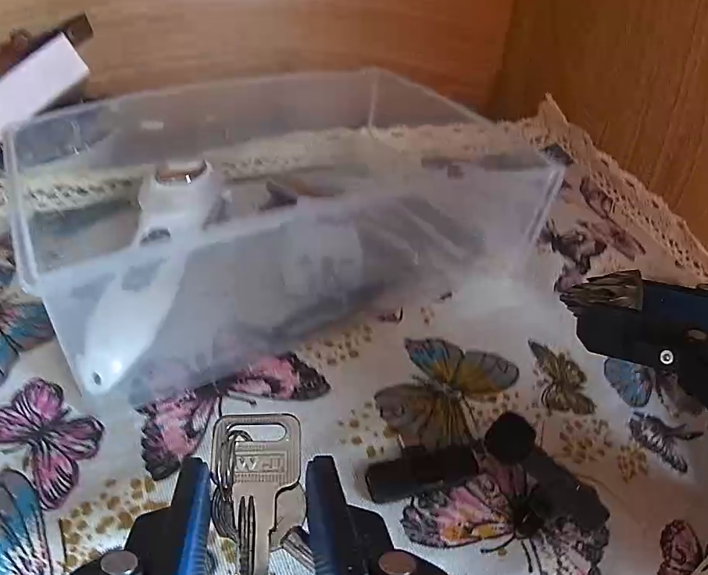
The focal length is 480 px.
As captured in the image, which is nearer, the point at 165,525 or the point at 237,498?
the point at 165,525

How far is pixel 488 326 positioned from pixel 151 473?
0.175 meters

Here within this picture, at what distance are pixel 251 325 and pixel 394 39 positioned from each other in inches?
14.11

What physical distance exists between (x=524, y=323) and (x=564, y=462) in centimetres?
8.6

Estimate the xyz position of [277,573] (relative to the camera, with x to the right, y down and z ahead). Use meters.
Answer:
(-0.021, 0.089, 0.130)

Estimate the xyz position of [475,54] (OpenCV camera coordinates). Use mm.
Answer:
(141, -254, 469)

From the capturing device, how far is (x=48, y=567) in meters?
0.110

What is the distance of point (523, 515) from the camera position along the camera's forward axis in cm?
16.3

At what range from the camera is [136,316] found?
0.138m

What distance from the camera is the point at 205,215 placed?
0.236 metres

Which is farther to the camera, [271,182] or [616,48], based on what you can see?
[616,48]

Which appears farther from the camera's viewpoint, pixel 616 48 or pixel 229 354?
pixel 616 48

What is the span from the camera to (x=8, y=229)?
22.0cm

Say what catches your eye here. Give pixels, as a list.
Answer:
- clear plastic box [259,221]

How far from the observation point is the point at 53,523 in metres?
0.122

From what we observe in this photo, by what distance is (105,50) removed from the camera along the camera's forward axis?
295mm

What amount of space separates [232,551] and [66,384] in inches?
3.75

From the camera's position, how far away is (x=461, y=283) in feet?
0.856
